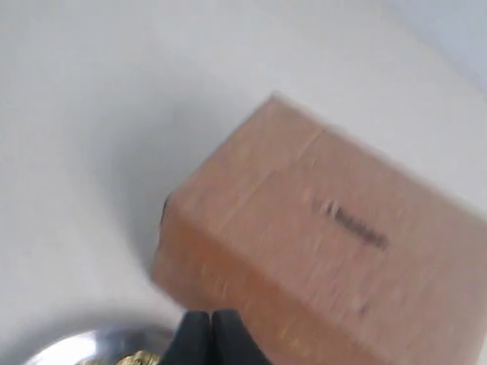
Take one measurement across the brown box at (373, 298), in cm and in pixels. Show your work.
True size ≈ 19.1 cm
Opposite edges: (188, 179), (475, 363)
Apparent size = sqrt((475 - 188)^2 + (363 - 179)^2) = 341 px
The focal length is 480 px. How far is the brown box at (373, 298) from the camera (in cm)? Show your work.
Distance from the camera = focal length * true size / apparent size = 480 * 19.1 / 341 = 26.9 cm
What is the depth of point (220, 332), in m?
0.10
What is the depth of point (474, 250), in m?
0.30
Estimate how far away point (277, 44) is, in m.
0.57
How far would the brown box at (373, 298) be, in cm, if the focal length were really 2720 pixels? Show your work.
Distance from the camera = focal length * true size / apparent size = 2720 * 19.1 / 341 = 152.4 cm
